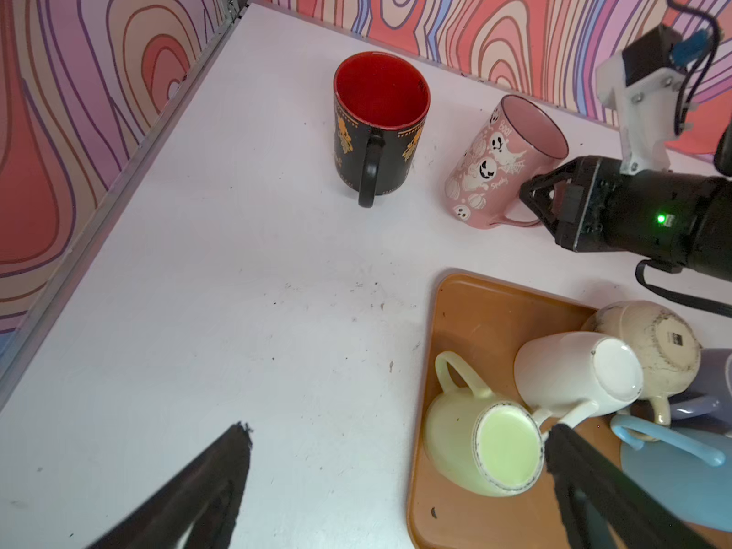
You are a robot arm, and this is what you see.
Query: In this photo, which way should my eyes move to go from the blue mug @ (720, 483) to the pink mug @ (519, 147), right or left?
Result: left
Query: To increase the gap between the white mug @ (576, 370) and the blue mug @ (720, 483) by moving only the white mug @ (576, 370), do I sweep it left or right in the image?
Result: left
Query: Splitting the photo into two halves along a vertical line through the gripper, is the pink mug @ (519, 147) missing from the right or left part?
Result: left
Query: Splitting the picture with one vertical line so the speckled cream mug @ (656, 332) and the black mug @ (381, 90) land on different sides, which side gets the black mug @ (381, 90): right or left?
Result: left
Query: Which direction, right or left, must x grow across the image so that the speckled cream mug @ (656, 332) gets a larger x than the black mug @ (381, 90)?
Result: right
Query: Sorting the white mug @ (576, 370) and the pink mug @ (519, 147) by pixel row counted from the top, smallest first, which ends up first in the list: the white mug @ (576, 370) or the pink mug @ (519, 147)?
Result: the pink mug
